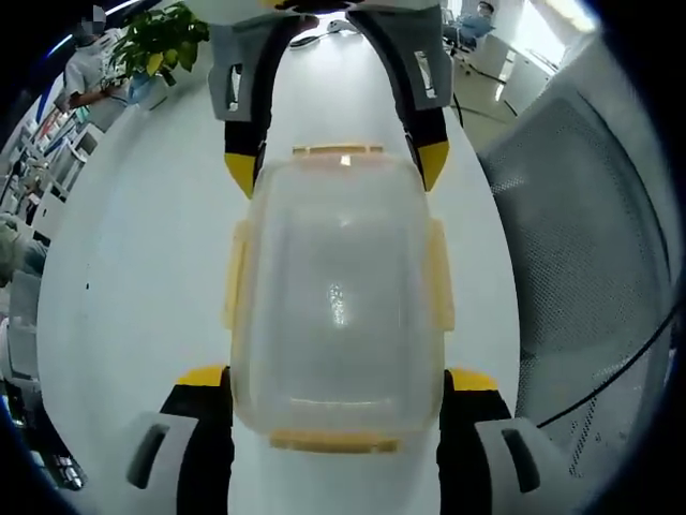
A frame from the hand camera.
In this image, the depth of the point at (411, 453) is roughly 13.4 centimetres.
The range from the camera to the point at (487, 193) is 21.5 centimetres.
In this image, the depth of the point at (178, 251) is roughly 20.3 centimetres.
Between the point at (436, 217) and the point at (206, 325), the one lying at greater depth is the point at (436, 217).
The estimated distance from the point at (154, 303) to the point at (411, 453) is 29.1 centimetres.
